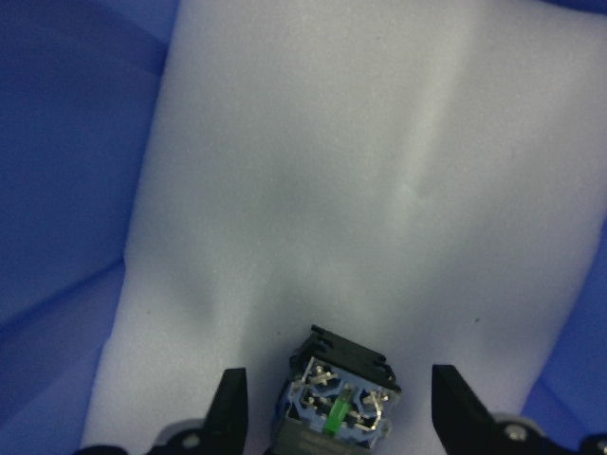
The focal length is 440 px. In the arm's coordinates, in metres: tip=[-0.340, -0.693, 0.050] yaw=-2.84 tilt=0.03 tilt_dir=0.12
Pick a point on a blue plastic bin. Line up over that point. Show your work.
Blue plastic bin: at (82, 62)
Going straight down, the gripper lands at: (337, 386)
Gap right in the picture ≈ -0.067 m
Gap up in the picture ≈ 0.107 m
Picture right, in the arm's axes = (cos(yaw), sin(yaw)) = (cos(-2.84), sin(-2.84)) = (-0.955, -0.297)
Picture up, in the arm's axes = (-sin(yaw), cos(yaw)) = (0.297, -0.955)
Move = gap right × picture right + gap up × picture up = -0.067 × (-0.955, -0.297) + 0.107 × (0.297, -0.955) = (0.096, -0.082) m
New position = tip + move = (-0.340, -0.693) + (0.096, -0.082) = (-0.244, -0.775) m
Length of the move = √(0.096² + (-0.082)²) = 0.126 m
Lined up before moving (within 0.02 m)? 0.126 ≥ 0.02, so no
